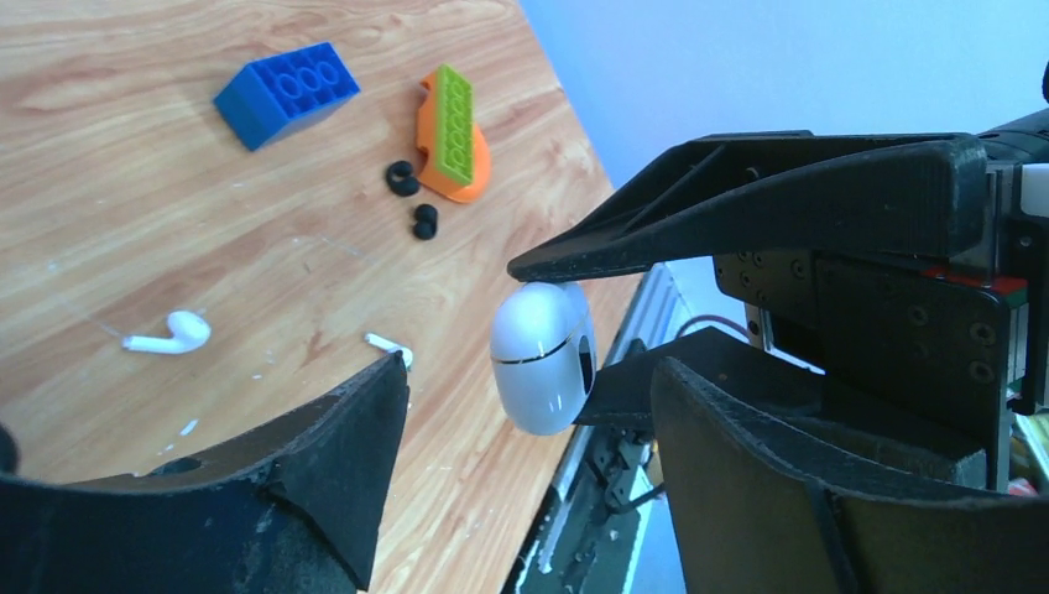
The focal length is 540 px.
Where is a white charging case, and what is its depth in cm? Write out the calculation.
Position in the image: (542, 371)
Opposite edges: (543, 284), (543, 434)
Apparent size = 434 - 284 = 150 px
True size ≈ 4.4 cm
Distance from the camera = focal length · true size / apparent size = 540 · 4.4 / 150 = 15.8 cm
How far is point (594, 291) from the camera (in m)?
0.590
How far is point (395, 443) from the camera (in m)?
0.137
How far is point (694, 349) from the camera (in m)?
0.197
